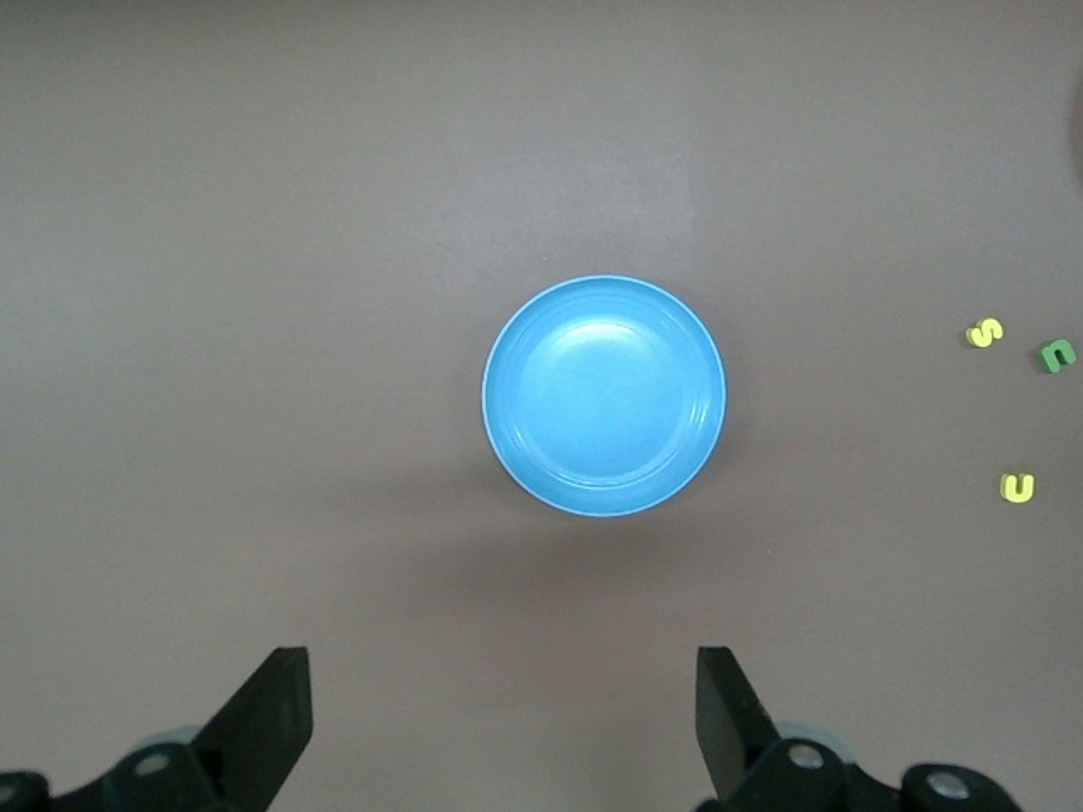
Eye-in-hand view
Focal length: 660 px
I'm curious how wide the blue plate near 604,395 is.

~198 millimeters

